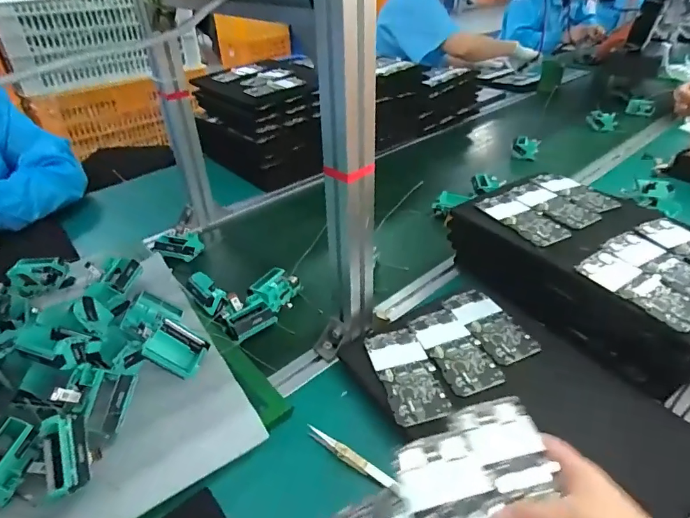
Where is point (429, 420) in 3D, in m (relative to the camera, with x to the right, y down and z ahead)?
(0.090, 0.172, 0.464)

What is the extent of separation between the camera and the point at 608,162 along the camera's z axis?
1038 millimetres

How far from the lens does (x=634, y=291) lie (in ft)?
1.651

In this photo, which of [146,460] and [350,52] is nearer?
[350,52]

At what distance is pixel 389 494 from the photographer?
35.2 centimetres

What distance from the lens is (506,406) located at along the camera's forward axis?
401 mm

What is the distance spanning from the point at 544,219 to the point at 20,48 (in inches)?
49.94

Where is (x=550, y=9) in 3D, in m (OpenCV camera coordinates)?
(0.871, -1.055, 1.845)

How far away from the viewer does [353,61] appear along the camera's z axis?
377 millimetres

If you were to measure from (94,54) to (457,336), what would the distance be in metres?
1.328

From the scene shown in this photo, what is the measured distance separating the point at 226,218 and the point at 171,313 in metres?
0.332

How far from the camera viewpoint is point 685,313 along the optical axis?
47.7 cm

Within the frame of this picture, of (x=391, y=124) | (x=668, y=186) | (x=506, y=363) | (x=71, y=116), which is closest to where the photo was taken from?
(x=506, y=363)

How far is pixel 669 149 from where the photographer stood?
1037mm

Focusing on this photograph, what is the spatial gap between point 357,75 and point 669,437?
51.8 cm

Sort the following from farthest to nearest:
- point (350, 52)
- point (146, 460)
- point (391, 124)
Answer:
point (391, 124) > point (146, 460) > point (350, 52)

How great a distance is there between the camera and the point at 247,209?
883 millimetres

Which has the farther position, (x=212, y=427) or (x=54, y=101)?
(x=54, y=101)

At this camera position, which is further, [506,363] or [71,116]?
[71,116]

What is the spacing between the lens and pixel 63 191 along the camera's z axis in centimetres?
81.4

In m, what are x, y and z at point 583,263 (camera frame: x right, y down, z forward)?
(0.292, 0.006, 0.534)

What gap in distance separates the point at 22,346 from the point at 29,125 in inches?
22.10

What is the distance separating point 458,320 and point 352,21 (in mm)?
382
